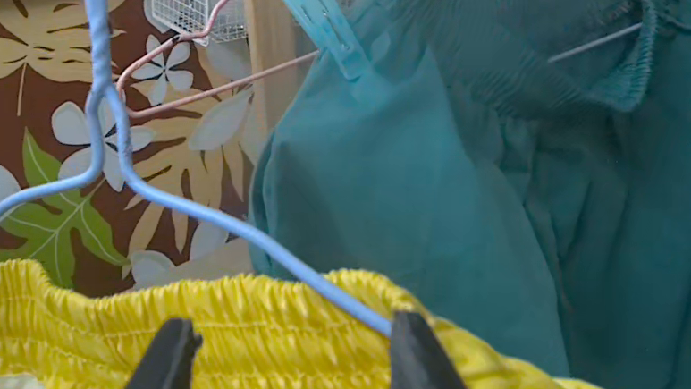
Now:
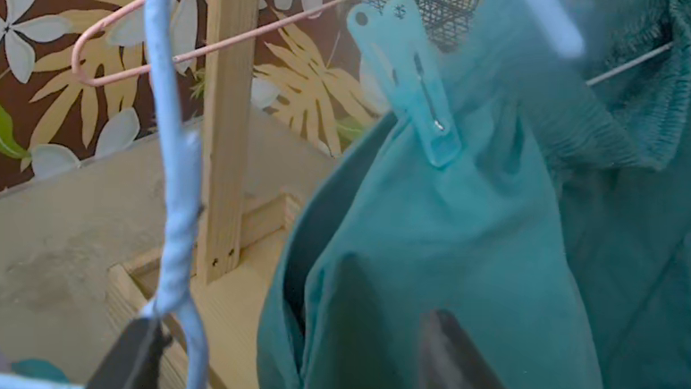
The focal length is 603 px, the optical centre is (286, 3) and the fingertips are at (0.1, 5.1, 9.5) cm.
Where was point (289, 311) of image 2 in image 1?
[257, 214]
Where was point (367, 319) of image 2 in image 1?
[309, 197]
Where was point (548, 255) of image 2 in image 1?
[444, 137]
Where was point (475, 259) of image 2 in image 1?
[379, 140]
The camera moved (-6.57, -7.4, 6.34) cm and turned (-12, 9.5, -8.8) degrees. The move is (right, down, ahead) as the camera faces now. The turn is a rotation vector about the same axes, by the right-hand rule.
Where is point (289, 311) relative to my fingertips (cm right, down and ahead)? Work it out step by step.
In image 1: (257, 214)
Lens distortion: small
Without the rotation = (257, 214) rotated by (12, -9.5, 8.8) degrees = (137, 70)
Parallax in y = 70 - 311 = -241 px
Pixels from centre = 70 - 3 = 67 px
Depth = (focal length * move down - pixels from centre * move ahead) / parallax = (603 * (-7.4) - 67 * 6.34) / (-241) = (-4462.2 - 424.78) / (-241) = -4886.98 / (-241) = 20.3 cm
Right of the camera ~ 0.1 cm
Down from the camera ~ 9.6 cm
From the fingertips = (right, down, depth) - fingertips = (0.1, 9.6, 20.3) - (0.1, 5.1, 9.5) = (0.0, 4.5, 10.8) cm
Between the fingers? no
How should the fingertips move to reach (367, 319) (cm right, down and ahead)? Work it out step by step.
In image 1: (309, 197)
Lens distortion: small
Without the rotation = (309, 197) rotated by (12, -9.5, 8.8) degrees = (190, 60)
Parallax in y = 60 - 319 = -259 px
Pixels from centre = 60 - 3 = 57 px
Depth = (focal length * move down - pixels from centre * move ahead) / parallax = (603 * (-7.4) - 57 * 6.34) / (-259) = (-4462.2 - 361.38) / (-259) = -4823.58 / (-259) = 18.6 cm
Right of the camera ~ 2.5 cm
Down from the camera ~ 9.1 cm
From the fingertips = (right, down, depth) - fingertips = (2.5, 9.1, 18.6) - (0.1, 5.1, 9.5) = (2.4, 4.0, 9.1) cm
Between the fingers? no
